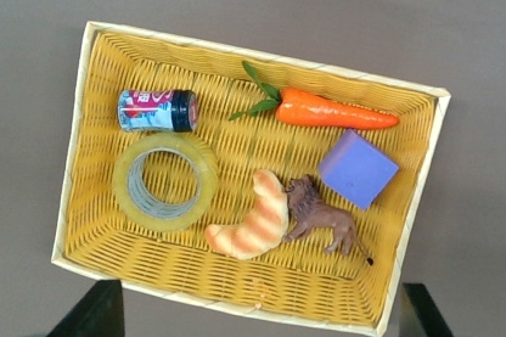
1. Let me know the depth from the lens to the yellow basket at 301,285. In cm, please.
56.8 cm
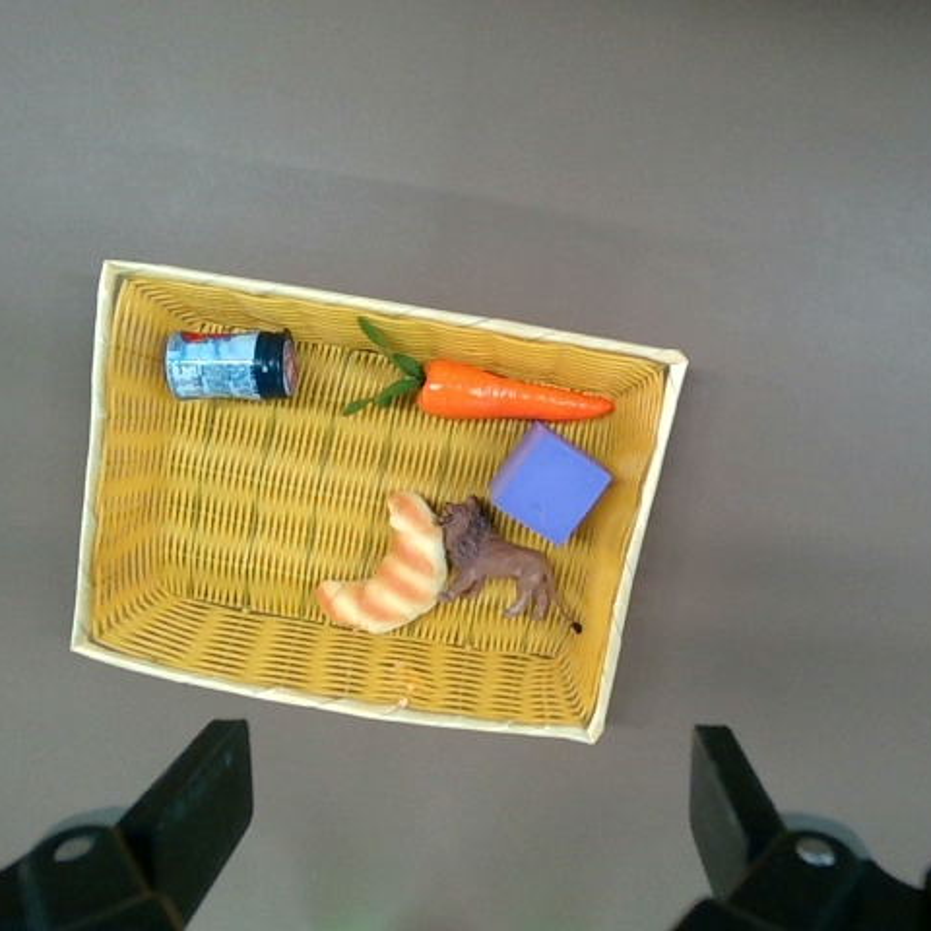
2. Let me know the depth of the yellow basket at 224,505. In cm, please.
57.6 cm
